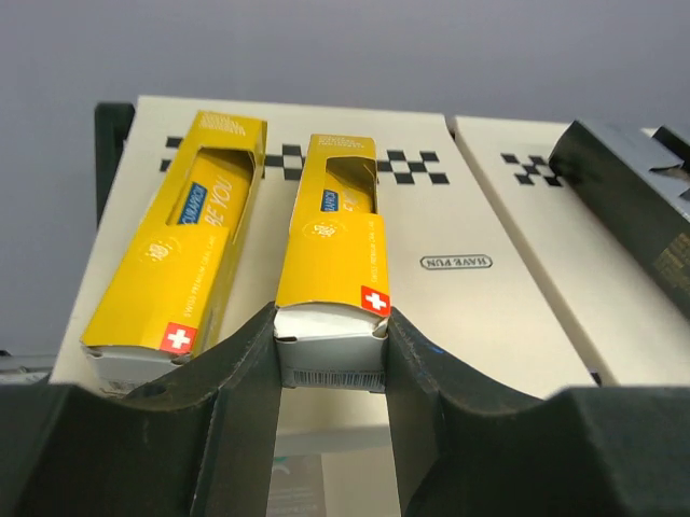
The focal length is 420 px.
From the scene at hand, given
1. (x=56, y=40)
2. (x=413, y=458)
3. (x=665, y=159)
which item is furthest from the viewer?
(x=56, y=40)

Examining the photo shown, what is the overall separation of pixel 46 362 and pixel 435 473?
27.40 inches

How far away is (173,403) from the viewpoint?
6.3cm

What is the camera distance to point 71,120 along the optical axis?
1.199 feet

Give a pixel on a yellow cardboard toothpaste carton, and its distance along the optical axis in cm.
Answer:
[329,253], 14.3 cm

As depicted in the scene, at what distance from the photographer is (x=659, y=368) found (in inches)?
7.93

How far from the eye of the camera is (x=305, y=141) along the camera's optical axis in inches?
11.40

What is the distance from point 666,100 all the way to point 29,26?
0.597m

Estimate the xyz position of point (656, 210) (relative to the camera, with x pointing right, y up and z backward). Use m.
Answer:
(0.183, 0.030, -0.239)

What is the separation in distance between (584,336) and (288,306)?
16.3cm

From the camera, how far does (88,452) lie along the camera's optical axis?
37 mm

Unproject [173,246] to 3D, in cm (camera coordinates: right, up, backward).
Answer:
(-6.2, 0.6, -16.0)

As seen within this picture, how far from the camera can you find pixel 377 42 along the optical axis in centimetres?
36.5

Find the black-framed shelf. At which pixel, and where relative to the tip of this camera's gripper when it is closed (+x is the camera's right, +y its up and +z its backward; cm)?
[464,312], offset (6.5, -0.7, -6.0)

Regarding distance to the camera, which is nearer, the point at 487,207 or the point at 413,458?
the point at 413,458

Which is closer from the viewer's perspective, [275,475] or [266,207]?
[266,207]

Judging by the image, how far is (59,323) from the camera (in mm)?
561

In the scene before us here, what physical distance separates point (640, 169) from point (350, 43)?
0.798 ft

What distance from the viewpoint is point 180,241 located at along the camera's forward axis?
0.163 metres
